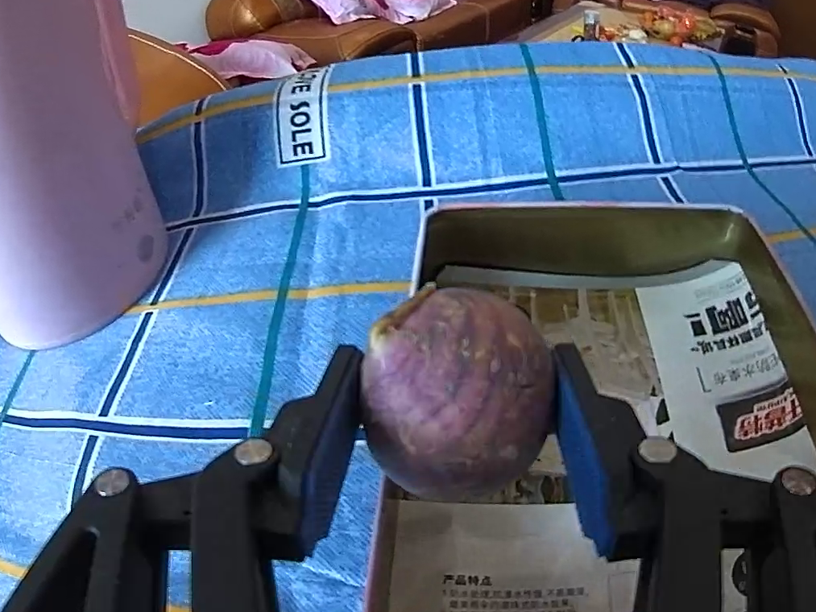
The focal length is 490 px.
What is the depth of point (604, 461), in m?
0.075
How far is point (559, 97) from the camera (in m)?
0.316
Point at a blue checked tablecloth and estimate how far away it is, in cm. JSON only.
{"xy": [550, 117], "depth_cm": 31.4}
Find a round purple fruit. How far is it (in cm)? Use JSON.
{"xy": [457, 391], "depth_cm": 8.9}
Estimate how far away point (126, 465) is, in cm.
14.9
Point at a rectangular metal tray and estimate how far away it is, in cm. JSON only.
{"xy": [809, 333], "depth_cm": 14.6}
